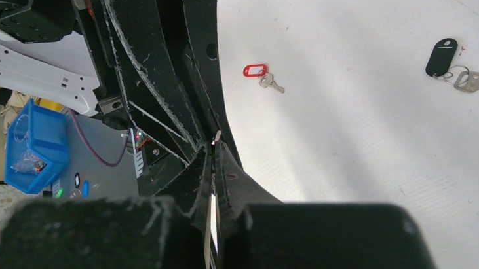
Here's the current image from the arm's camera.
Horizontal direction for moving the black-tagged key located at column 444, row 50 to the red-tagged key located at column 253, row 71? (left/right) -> left
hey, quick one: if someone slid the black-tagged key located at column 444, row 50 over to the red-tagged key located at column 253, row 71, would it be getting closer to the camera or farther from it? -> farther
